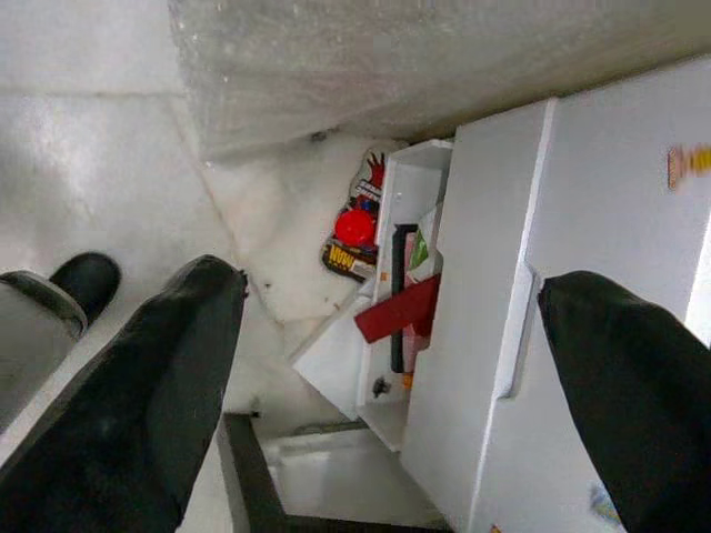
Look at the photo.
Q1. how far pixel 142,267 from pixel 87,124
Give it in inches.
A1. 7.2

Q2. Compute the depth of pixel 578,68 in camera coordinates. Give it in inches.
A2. 10.1

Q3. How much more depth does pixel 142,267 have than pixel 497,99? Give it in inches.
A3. 10.6

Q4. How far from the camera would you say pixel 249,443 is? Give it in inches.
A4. 22.8

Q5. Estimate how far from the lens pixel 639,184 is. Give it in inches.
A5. 10.1

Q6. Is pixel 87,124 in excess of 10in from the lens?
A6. Yes.

